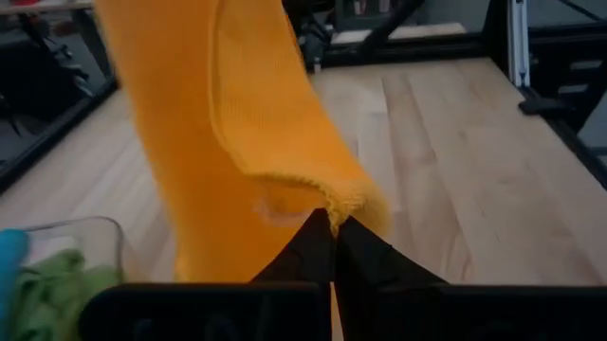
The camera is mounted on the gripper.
> For this photo, is the spot at (89, 200) or the spot at (562, 207) closer to the camera?
spot at (562, 207)
> How far is it from the spot at (109, 114) over to the spot at (401, 116)? (Unit: mm) Roughly is fine. Digits only.
495
> What's the depth to the spot at (401, 116)? (Unit: mm) Roughly is fine. Digits only.
434
> Taking 1000 millimetres as the threshold, is the spot at (109, 114) beyond it from the camera? Write 1 for yes and 0 for no.
0
> What's the depth to the spot at (399, 77)? (Unit: mm) Roughly is fine. Digits only.
515
> Depth to the spot at (500, 83), please. (Unit: mm) Roughly is fine. Digits only.
465
> Could you tell me how far apart the spot at (562, 207) and the spot at (421, 73) really are? (Unit: mm) Roughly is fine. Digits only.
306
